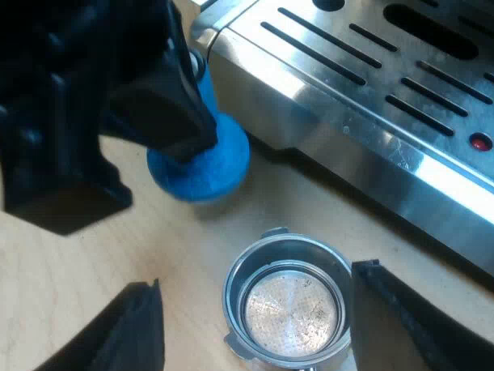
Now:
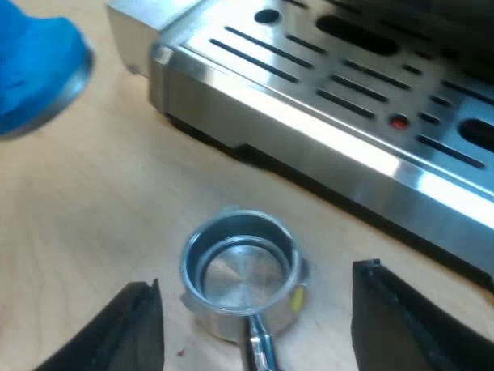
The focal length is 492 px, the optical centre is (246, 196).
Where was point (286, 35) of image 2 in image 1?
[351, 25]
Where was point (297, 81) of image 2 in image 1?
[362, 82]
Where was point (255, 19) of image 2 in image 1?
[314, 1]
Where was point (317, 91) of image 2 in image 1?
[386, 97]
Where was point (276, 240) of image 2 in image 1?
[330, 270]
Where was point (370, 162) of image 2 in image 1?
[448, 189]
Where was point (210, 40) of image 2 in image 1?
[262, 24]
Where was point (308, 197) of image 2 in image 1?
[358, 213]
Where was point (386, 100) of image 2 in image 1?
[466, 115]
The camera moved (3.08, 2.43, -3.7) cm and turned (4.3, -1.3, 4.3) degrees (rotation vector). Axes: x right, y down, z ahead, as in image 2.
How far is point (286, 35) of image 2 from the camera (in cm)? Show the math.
Same point in image 1: (351, 25)
Lens distortion: small
Without the rotation = (351, 25) rotated by (-4.3, 1.3, -4.3) degrees = (349, 57)
Shift in x = 349 - 286 = 63 px
Pixels from centre = 349 - 246 = 103 px
Depth = (focal length * move right - pixels from centre * move ahead) / shift = (492 * 3.08 - 103 * (-3.7)) / 63 = (1515.36 - (-381.1)) / 63 = 1896.46 / 63 = 30.1 cm
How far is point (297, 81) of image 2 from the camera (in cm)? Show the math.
Same point in image 1: (362, 82)
Lens distortion: small
Without the rotation = (362, 82) rotated by (-4.3, 1.3, -4.3) degrees = (365, 111)
Shift in x = 365 - 297 = 68 px
Pixels from centre = 365 - 246 = 119 px
Depth = (focal length * move right - pixels from centre * move ahead) / shift = (492 * 3.08 - 119 * (-3.7)) / 68 = (1515.36 - (-440.3)) / 68 = 1955.66 / 68 = 28.8 cm
